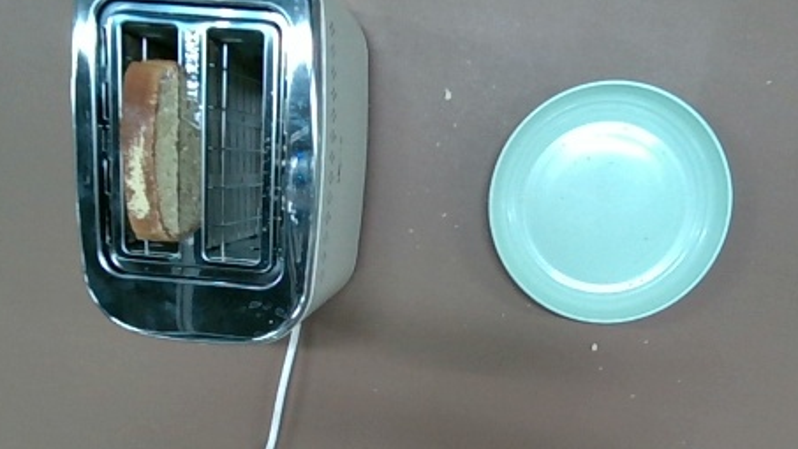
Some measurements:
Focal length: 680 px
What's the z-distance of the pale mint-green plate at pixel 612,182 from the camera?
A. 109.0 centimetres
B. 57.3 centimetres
B

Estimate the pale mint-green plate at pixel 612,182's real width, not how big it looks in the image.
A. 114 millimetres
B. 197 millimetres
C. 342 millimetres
B

